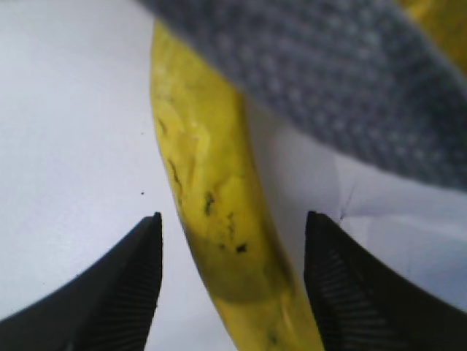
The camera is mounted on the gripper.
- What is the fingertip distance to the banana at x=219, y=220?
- Distance is 13 mm.
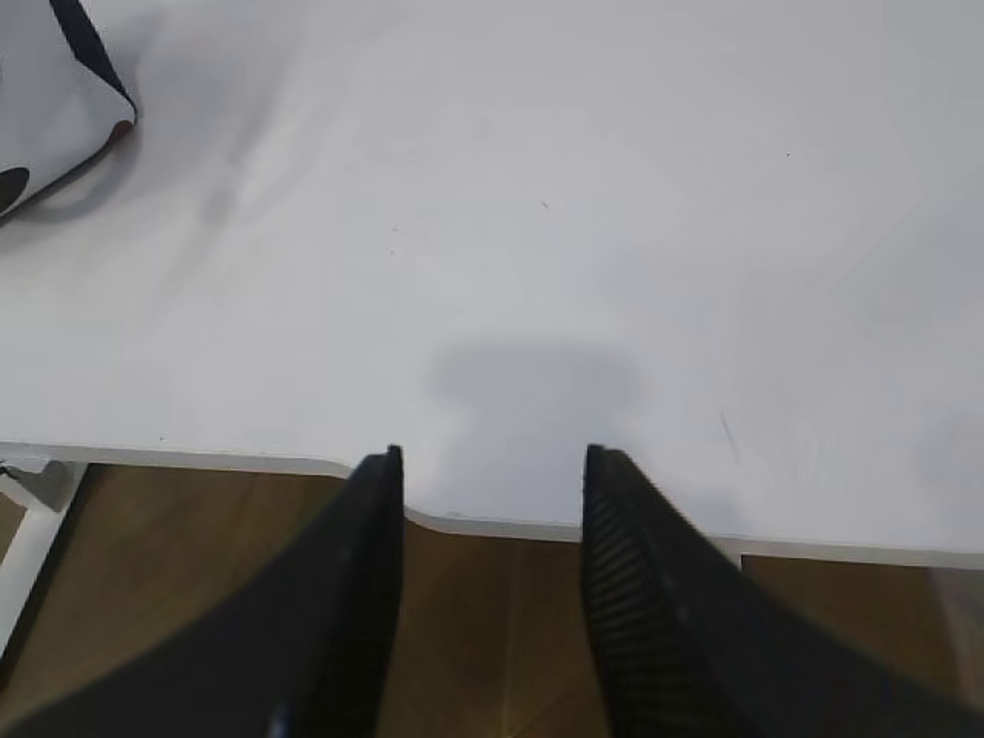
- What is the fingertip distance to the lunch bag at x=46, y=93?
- Distance is 449 mm.
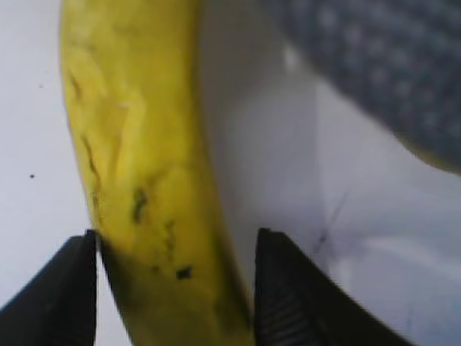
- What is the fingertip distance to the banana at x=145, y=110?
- Distance is 38 mm.
